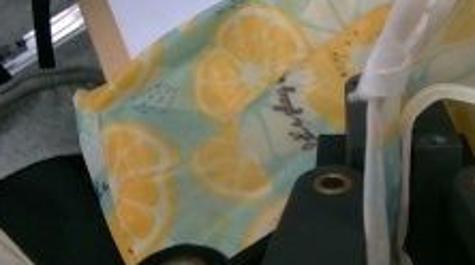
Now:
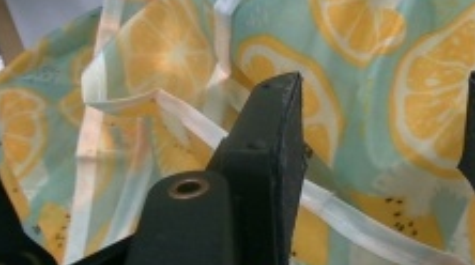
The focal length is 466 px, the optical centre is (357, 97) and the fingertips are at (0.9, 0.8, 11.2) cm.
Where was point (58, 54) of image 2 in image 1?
[174, 62]
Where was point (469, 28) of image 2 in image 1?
out of view
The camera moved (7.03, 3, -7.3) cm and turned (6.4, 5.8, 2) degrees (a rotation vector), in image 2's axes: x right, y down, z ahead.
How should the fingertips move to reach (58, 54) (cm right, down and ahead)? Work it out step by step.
Same point in image 1: (174, 62)
Lens distortion: small
With the camera's turn undone = (174, 62) rotated by (-6.4, -5.8, -2) degrees = (117, 121)
Shift in y = 121 − 54 = 67 px
Pixels from centre = 121 − 97 = 24 px
Depth = (focal length × move down − pixels from centre × move ahead) ÷ shift = (466 × 3 − 24 × (-7.3)) ÷ 67 = (1398 − (-175.2)) ÷ 67 = 1573.2 ÷ 67 = 23.5 cm
Right of the camera ≈ -15.2 cm
Down from the camera ≈ -2.2 cm
From the fingertips = (right, down, depth) − fingertips = (-15.2, -2.2, 23.5) − (0.9, 0.8, 11.2) = (-16.1, -3.0, 12.3) cm
Between the fingers? no
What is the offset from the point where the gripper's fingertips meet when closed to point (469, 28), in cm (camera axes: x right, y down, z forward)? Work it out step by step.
Same point in image 1: out of view, so can't triangulate
Depth by eye ≈ 13.0 cm
Right of the camera = (x − centre x) × depth ÷ focal length = (469 − 357) × 13.0 ÷ 466 = 3.1 cm
Down from the camera = (y − centre y) × depth ÷ focal length = (28 − 97) × 13.0 ÷ 466 = -1.9 cm
From the fingertips = (right, down, depth) − fingertips = (3.1, -1.9, 13.0) − (0.9, 0.8, 11.2) = (2.2, -2.7, 1.8) cm
Between the fingers? no
